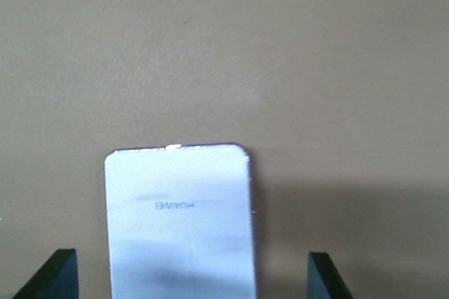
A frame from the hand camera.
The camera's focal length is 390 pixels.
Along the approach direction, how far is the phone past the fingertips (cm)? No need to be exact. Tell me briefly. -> About 3 centimeters.
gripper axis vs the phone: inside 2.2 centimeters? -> Yes.
